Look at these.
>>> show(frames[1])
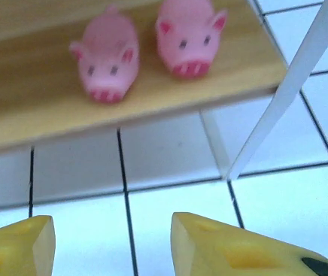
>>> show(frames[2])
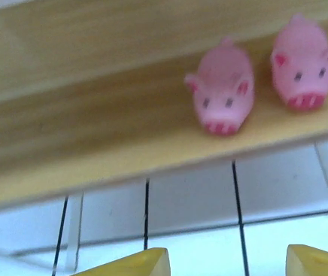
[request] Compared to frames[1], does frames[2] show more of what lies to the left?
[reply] yes
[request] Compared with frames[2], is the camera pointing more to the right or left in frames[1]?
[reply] right
